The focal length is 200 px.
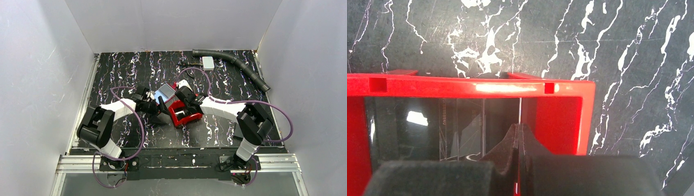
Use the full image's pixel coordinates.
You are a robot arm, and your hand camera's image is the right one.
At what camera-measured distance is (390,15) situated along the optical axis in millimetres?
153

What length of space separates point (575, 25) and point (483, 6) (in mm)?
96

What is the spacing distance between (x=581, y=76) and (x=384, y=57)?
187 mm

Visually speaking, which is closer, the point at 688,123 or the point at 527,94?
the point at 527,94

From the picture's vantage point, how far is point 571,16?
0.205 meters

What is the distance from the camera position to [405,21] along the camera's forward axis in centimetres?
15.7

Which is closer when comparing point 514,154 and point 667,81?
point 514,154

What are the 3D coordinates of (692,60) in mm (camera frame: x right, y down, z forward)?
(247, -54, 282)

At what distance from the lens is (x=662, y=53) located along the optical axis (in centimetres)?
25.9

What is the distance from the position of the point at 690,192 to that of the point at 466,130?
35.6 cm

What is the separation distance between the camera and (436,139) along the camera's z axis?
0.596ft

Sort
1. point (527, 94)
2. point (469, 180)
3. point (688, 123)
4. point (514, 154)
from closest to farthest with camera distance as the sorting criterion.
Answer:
point (469, 180) < point (514, 154) < point (527, 94) < point (688, 123)

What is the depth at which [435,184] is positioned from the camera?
31 mm

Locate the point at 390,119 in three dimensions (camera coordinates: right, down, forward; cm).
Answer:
(-10.9, 1.8, 16.5)

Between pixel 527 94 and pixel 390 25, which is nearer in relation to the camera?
pixel 527 94

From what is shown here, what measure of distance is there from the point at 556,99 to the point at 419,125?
122 mm

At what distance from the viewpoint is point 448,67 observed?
174mm

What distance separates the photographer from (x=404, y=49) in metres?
0.160

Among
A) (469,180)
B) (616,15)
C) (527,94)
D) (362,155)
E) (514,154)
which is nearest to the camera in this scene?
(469,180)

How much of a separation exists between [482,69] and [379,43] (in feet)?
0.267

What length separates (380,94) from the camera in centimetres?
9.7

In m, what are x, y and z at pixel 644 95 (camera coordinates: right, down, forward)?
(0.166, -0.004, 0.262)

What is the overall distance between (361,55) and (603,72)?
0.233m
